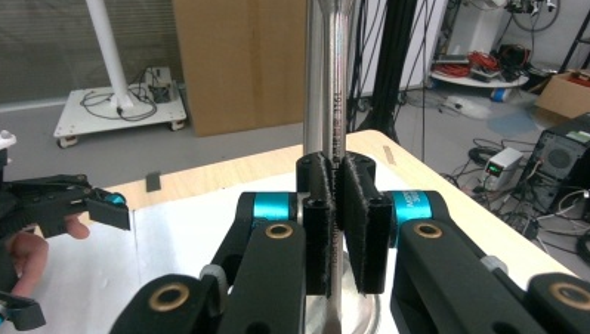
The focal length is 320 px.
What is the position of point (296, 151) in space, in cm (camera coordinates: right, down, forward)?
(0.3, -2.8, 59.4)

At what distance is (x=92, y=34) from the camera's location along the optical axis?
6.579 ft

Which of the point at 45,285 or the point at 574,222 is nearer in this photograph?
the point at 45,285

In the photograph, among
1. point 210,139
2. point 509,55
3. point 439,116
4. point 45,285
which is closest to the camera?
point 45,285

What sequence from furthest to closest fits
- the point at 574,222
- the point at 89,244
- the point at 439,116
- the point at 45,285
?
the point at 439,116, the point at 574,222, the point at 89,244, the point at 45,285

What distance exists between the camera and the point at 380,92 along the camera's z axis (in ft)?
4.371

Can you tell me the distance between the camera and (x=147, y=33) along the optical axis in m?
2.085

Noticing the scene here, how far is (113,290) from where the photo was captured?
33.3 cm

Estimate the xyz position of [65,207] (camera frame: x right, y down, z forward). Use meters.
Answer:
(-0.193, 0.034, 0.271)

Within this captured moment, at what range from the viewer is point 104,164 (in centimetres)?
161.0

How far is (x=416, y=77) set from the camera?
228.2 cm

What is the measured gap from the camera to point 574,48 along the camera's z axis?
7.279ft

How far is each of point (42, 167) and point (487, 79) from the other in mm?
2890

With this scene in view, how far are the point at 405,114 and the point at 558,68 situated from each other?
1.395 meters

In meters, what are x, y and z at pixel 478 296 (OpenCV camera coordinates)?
(0.029, 0.021, 0.050)

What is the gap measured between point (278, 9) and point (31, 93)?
166.1 centimetres

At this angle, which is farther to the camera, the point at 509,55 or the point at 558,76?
the point at 509,55

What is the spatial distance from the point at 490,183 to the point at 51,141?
2.291m

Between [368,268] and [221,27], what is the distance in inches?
68.89

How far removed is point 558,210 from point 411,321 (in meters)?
1.733

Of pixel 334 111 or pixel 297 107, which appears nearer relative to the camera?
pixel 334 111

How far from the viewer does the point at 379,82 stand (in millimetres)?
1323

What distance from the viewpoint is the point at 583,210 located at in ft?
4.462
